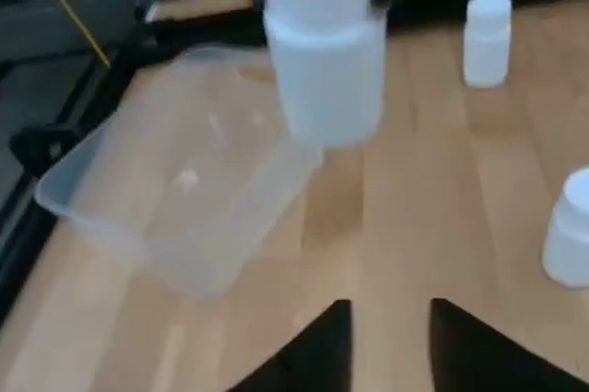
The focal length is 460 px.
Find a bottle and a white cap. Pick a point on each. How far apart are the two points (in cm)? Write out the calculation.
Bottle: at (588, 225), depth ≈ 24.7 cm
White cap: at (493, 20), depth ≈ 37.2 cm
Difference in the image plane ≈ 17.4 cm
Depth difference = 37.2 − 24.7 = 12.5 cm
Total distance = √(difference in the image plane² + depth difference²) = √(17.4² + 12.5²) = 21.4 cm
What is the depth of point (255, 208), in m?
0.352
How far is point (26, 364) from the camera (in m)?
0.331
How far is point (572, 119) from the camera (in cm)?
37.6
